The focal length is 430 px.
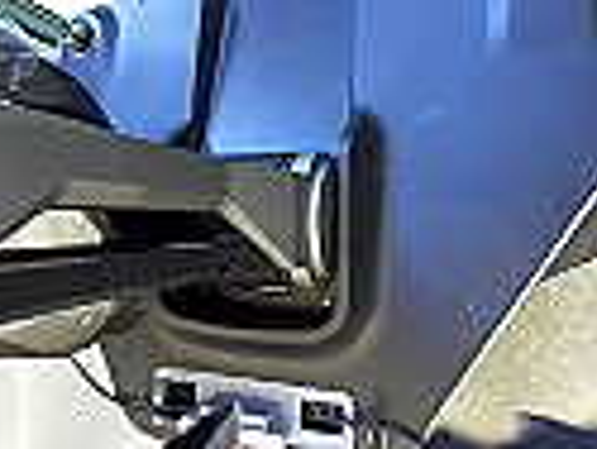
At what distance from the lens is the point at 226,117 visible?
51.8 centimetres

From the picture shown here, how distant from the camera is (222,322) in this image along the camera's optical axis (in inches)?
16.62

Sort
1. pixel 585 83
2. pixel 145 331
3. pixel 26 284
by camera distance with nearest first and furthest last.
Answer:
1. pixel 26 284
2. pixel 585 83
3. pixel 145 331

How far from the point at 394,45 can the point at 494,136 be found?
0.431ft

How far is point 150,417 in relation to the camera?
1.498 ft

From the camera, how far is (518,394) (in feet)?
1.966

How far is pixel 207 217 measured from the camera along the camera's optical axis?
285 mm

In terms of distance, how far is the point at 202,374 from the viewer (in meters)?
0.446

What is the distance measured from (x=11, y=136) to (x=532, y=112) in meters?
0.373

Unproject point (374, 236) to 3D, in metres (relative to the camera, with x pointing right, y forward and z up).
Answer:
(0.070, 0.392, -0.011)

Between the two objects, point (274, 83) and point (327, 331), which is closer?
point (327, 331)

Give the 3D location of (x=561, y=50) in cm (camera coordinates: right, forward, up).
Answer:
(22.6, 35.9, 15.1)

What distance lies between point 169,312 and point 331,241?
0.641 feet

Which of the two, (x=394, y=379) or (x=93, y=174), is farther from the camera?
(x=394, y=379)

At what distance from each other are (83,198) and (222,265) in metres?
0.117

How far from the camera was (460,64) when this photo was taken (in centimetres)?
38.8

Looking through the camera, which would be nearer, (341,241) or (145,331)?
(341,241)

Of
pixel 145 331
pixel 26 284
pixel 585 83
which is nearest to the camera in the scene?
pixel 26 284

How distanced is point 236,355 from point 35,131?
33.0 cm

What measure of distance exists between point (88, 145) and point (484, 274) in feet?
1.026

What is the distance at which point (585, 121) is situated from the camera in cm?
34.6

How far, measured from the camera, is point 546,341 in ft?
1.931

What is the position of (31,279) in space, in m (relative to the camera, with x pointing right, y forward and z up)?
(-0.099, 0.164, -0.020)
